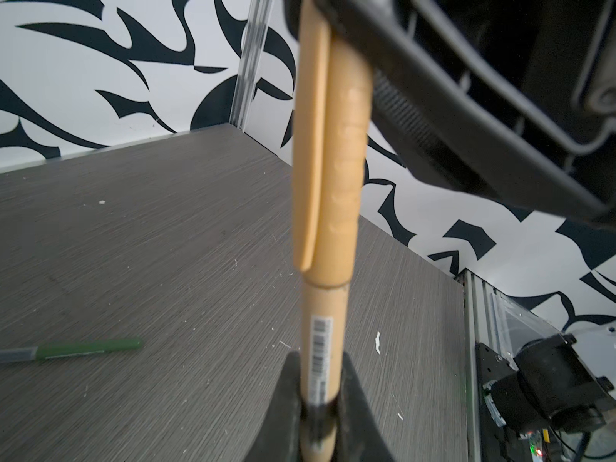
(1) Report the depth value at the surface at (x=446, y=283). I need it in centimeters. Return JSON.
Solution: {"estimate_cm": 57.5}
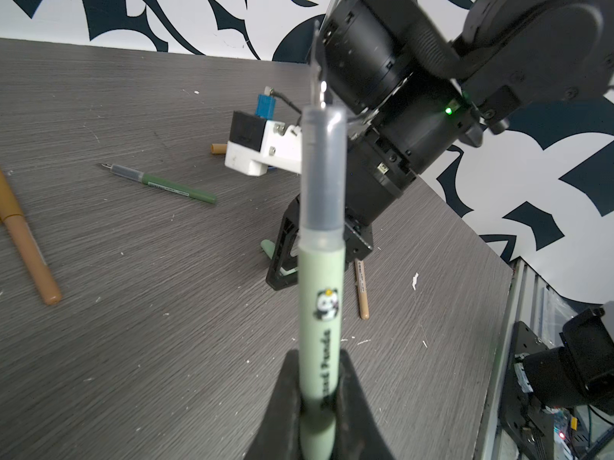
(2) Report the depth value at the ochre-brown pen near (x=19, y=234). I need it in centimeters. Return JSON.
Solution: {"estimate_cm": 21.5}
